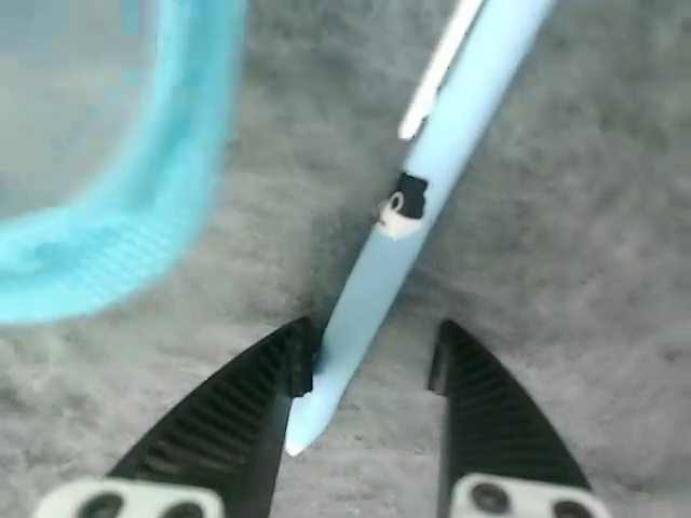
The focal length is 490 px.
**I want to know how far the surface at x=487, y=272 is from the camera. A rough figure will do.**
11 cm.

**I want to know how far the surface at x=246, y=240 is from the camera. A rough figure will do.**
11 cm.

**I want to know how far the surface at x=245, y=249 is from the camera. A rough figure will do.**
11 cm.

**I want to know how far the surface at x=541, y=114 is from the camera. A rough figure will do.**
10 cm.

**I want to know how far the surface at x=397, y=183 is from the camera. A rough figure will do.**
10 cm.

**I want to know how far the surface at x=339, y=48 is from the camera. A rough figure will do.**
9 cm.

